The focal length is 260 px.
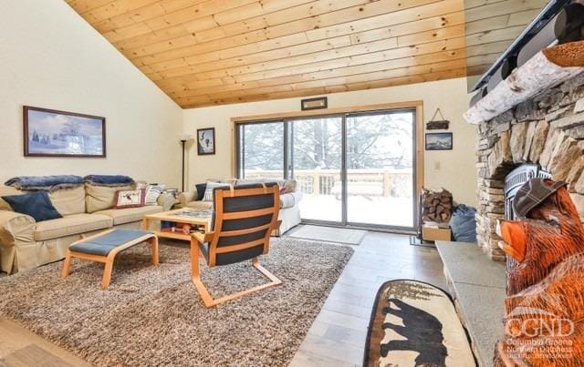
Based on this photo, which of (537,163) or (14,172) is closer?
(537,163)

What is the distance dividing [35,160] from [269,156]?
3.34m

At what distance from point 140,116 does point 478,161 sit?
5.13m

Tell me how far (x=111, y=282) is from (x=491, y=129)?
3461 millimetres

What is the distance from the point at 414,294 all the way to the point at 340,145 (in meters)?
2.82

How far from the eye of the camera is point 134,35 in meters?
3.92

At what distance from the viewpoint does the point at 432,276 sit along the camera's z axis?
2.45 metres

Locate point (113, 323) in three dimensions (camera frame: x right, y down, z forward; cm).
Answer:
(-116, 92, 172)

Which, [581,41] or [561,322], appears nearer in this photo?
[561,322]

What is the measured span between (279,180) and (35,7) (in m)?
3.95

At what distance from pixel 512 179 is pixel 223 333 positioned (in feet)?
7.86

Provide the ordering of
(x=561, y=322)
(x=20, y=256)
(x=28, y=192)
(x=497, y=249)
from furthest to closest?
(x=28, y=192) > (x=20, y=256) > (x=497, y=249) > (x=561, y=322)

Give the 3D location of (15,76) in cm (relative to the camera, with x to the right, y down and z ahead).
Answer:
(-339, -132, 322)

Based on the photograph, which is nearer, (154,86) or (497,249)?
(497,249)

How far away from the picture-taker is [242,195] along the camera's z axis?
1.98 meters

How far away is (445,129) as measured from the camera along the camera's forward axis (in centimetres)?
370

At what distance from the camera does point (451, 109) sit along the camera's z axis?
366 centimetres

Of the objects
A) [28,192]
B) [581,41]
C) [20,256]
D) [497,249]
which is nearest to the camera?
[581,41]

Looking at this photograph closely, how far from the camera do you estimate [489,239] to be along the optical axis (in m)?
2.20

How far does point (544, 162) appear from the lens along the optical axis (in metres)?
1.43

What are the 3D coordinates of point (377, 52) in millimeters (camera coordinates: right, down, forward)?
(1095, -1686, 3379)

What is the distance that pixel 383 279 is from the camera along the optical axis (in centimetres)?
241

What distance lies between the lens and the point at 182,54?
404 cm
